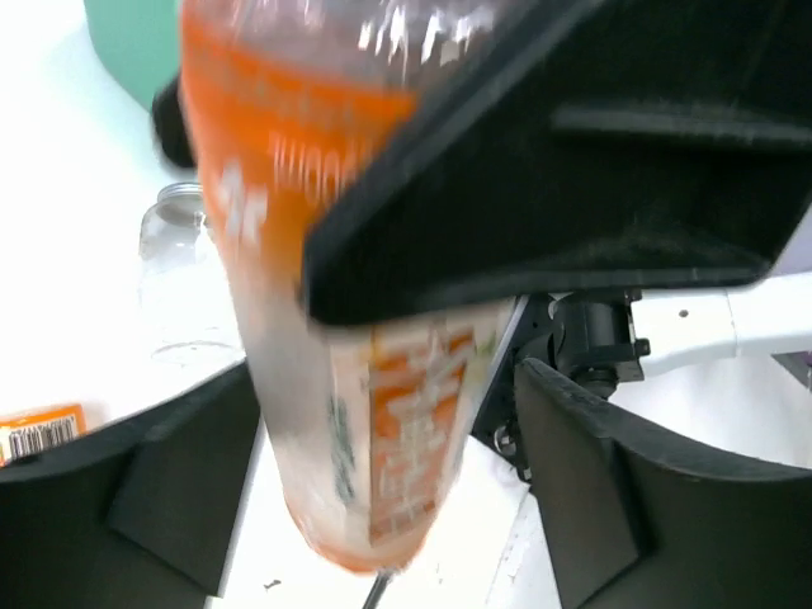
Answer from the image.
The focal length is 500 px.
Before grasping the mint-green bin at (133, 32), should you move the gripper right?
No.
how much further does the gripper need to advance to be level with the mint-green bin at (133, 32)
29.8 cm.
